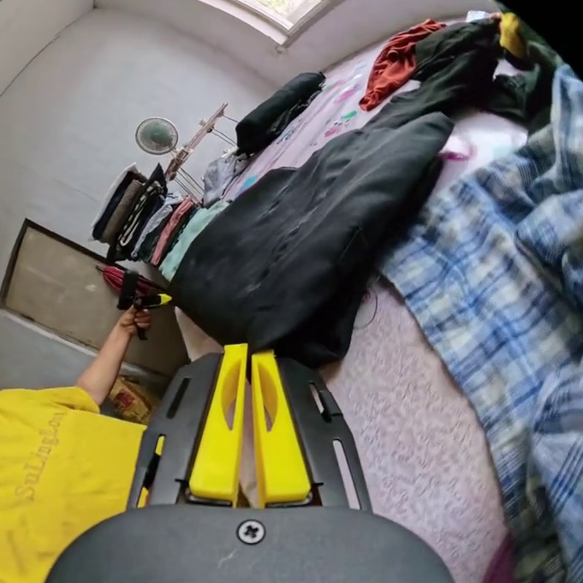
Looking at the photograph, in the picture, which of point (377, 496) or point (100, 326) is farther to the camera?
point (100, 326)

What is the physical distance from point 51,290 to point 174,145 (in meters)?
1.907

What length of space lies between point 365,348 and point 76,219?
2.626 m

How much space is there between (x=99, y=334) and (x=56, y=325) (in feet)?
1.686

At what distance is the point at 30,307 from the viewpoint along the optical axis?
5.046 ft

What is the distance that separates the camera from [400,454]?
0.140 meters

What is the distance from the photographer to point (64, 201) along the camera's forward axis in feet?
5.107

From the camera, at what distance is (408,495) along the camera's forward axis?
0.115 m

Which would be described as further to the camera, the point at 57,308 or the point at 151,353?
the point at 151,353

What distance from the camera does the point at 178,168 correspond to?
4.993 feet

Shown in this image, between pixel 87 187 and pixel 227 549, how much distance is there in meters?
2.673

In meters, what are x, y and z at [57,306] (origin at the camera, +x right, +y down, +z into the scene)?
(-2.369, 0.009, 1.722)

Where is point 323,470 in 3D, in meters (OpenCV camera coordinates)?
(0.011, 0.050, 0.056)

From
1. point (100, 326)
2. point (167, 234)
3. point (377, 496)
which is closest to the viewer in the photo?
point (377, 496)

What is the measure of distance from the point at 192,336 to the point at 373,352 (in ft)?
1.440

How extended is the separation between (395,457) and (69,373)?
122.88 inches

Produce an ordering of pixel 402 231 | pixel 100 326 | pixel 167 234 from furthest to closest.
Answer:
pixel 100 326
pixel 167 234
pixel 402 231

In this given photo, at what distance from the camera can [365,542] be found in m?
0.033

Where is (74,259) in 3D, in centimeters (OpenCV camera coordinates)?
(-206.2, -43.7, 175.0)

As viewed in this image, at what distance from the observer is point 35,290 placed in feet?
5.096

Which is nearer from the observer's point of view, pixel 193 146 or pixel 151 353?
pixel 193 146

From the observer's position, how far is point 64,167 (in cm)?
148.1

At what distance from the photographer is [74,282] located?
5.859 feet
